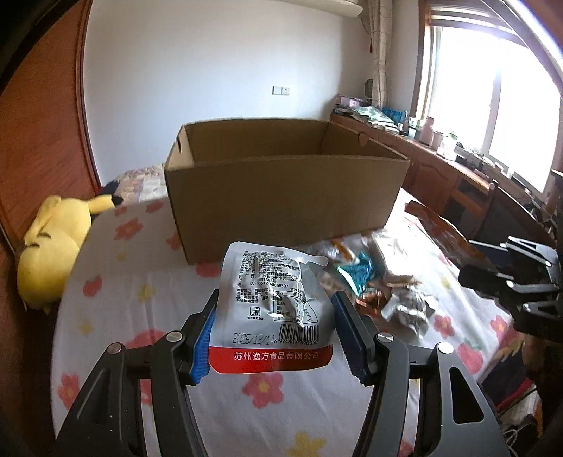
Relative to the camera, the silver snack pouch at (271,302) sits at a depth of 3.9 in.
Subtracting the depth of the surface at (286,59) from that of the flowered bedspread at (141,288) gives -46.0 in.
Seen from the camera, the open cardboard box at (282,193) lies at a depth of 9.0 in.
